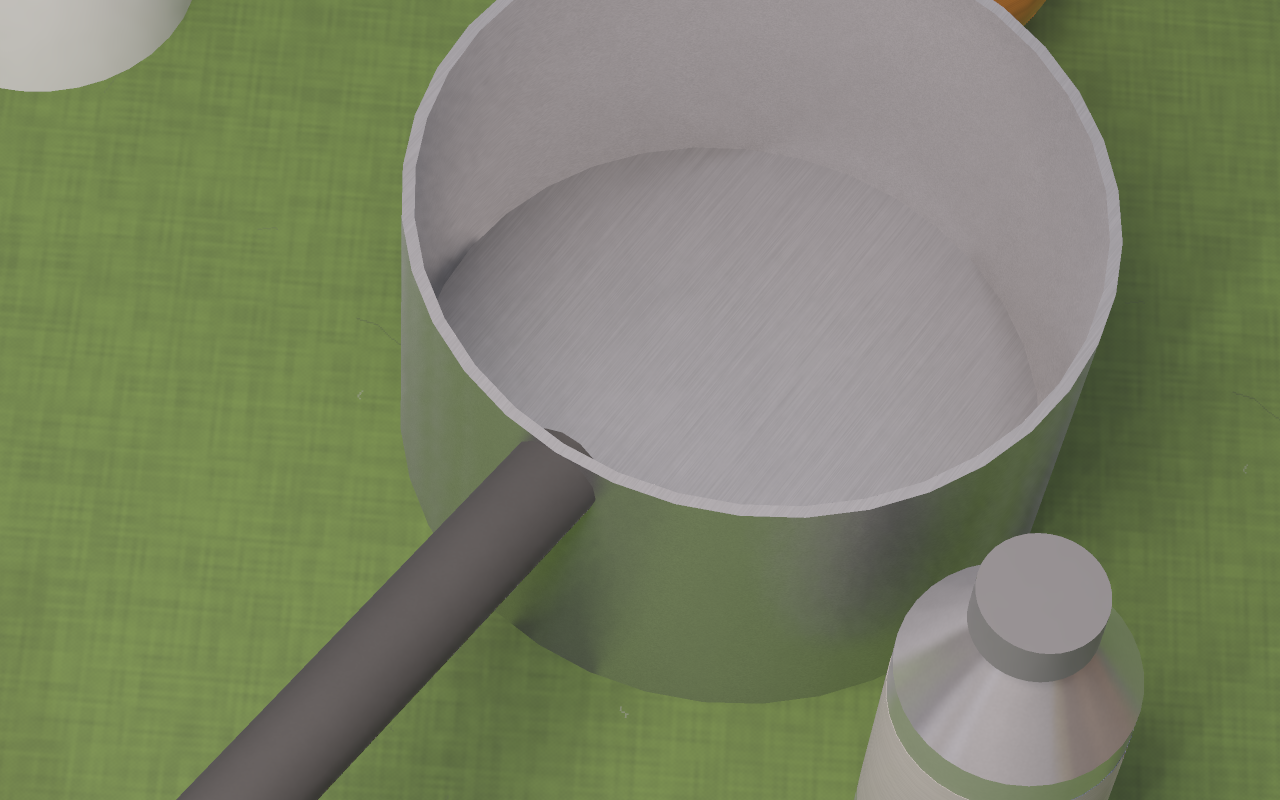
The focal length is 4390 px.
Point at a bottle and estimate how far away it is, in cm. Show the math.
Pixel: (1008, 683)
Edge pixels: (888, 666), (1142, 666)
Size in pixels = 1142 - 888 = 254 px
Physical size ≈ 5.7 cm
Depth = focal length × physical size / size in pixels = 4390 × 5.7 / 254 = 98.5 cm
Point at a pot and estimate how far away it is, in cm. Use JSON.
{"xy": [716, 347], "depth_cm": 111.5}
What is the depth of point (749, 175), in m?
1.144
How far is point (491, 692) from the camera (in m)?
1.063
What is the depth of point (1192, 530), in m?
1.102
